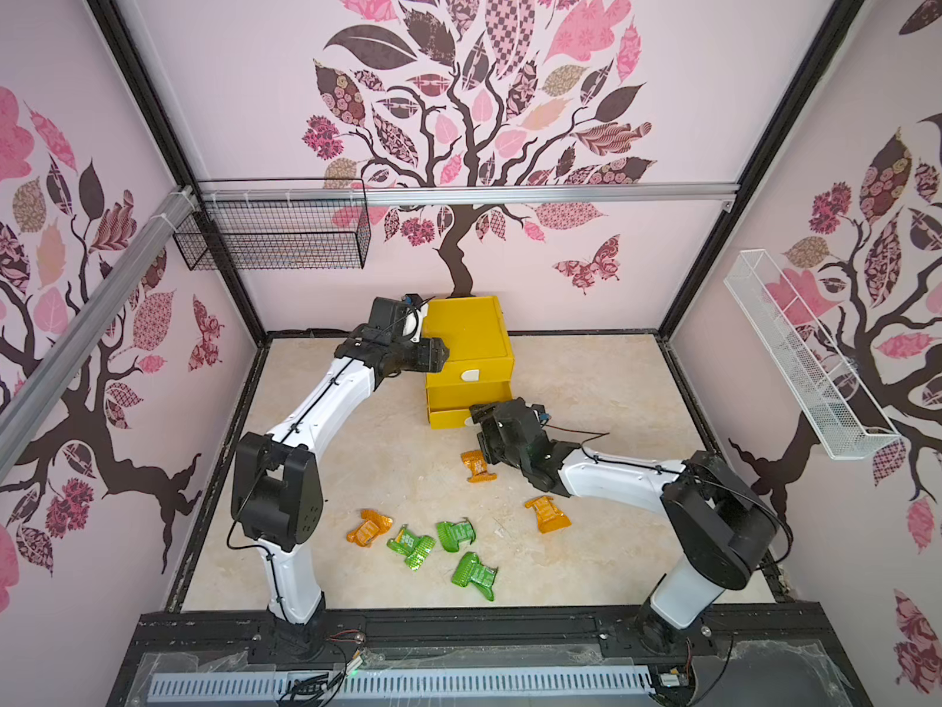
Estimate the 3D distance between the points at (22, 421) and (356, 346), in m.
0.42
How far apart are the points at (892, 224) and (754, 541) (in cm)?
56.1
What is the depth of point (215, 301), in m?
1.07
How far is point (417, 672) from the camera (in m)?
0.72
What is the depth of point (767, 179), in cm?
89.6
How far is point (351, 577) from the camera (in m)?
0.83
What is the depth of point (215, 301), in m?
1.07
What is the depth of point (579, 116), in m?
0.85
